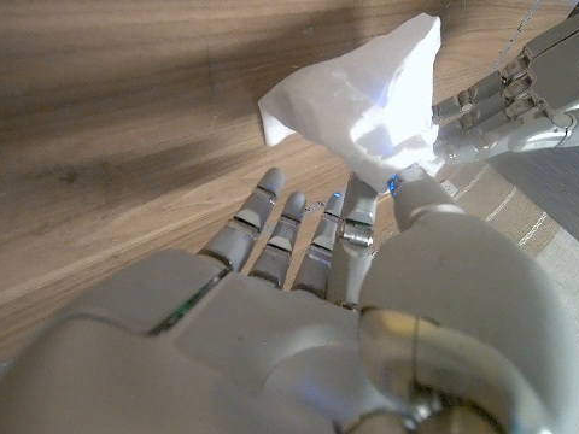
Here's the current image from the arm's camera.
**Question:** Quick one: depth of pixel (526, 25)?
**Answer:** Around 15.7 inches

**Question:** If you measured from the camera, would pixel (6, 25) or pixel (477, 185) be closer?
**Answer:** Pixel (6, 25)

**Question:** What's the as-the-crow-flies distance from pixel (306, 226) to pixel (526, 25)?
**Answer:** Around 18.5 inches

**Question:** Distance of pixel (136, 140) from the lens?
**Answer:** Around 7.4 inches

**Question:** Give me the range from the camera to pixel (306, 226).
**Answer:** Around 15.9 inches

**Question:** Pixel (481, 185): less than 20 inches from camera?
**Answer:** No

